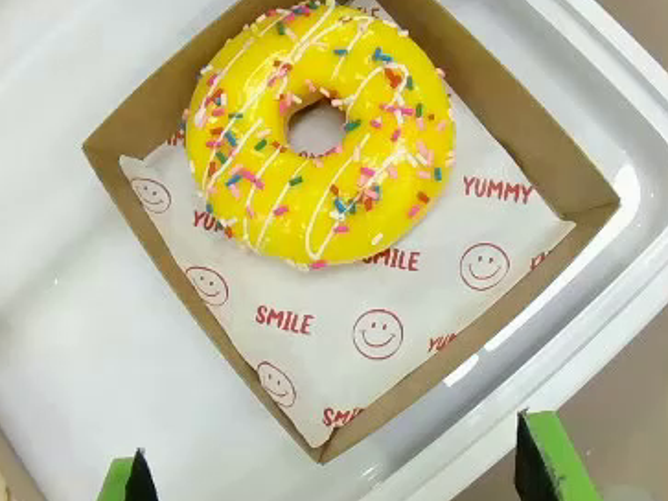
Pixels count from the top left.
- so where's the yellow donut relative to the camera? x, y, z please, in m, axes x right, y down, z forward.
= (0.010, -0.009, 0.211)
